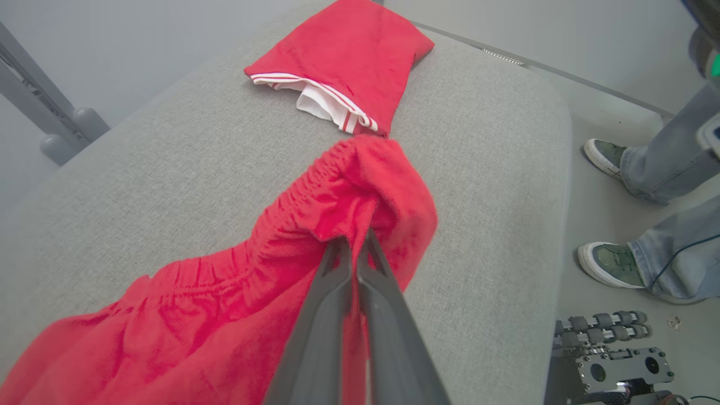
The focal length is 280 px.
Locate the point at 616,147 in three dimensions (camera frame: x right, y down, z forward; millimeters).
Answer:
(747, -142, 778)

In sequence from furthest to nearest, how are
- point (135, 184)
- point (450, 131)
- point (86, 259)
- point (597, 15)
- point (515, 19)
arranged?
point (515, 19)
point (597, 15)
point (450, 131)
point (135, 184)
point (86, 259)

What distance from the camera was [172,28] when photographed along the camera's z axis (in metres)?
0.54

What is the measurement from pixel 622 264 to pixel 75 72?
1109mm

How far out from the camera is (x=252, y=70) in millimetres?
312

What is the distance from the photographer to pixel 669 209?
2.399ft

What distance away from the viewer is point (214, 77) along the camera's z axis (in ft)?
1.12

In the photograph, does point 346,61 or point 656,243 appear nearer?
point 346,61

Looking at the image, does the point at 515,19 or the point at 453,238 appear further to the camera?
the point at 515,19

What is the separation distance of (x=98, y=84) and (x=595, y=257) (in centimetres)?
104.6

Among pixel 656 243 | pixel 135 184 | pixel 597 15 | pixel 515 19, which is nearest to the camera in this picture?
pixel 135 184

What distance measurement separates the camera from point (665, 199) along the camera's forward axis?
69.1 centimetres

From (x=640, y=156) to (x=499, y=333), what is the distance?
0.83 m

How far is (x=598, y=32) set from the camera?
72.3 centimetres

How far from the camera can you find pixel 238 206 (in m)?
0.23

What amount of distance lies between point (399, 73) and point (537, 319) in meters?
0.28

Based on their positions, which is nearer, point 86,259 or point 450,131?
point 86,259

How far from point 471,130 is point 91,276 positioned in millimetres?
369

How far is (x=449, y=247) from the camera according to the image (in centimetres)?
23.5

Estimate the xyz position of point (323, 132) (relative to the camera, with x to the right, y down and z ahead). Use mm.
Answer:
(-36, -66, 286)

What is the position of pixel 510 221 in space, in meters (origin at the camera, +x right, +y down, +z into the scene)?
(0.142, 0.024, 0.259)

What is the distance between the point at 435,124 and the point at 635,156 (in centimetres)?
77.1

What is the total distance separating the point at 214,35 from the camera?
636mm
